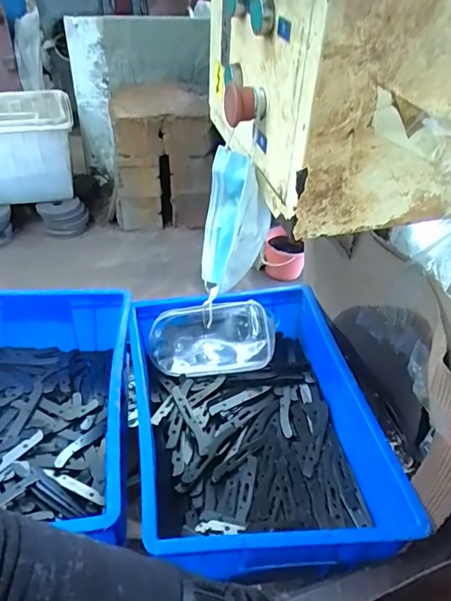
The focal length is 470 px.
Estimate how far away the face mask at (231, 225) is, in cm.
51.9
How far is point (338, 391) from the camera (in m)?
0.587
